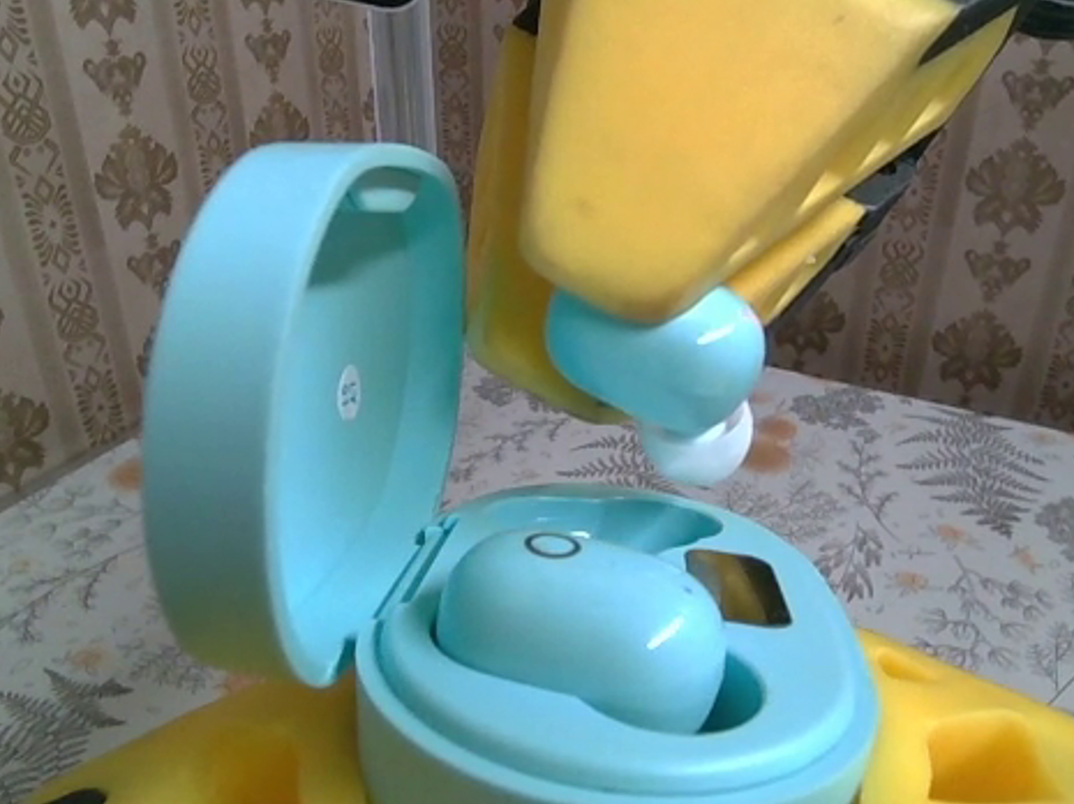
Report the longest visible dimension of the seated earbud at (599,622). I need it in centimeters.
I'd say 1.9 cm.

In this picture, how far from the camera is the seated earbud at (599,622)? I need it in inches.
Around 2.3 in.

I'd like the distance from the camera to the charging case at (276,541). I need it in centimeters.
Around 5.1 cm.

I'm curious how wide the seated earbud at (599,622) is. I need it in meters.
Probably around 0.011 m.

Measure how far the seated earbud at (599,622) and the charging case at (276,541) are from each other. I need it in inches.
Estimated: 0.8 in.

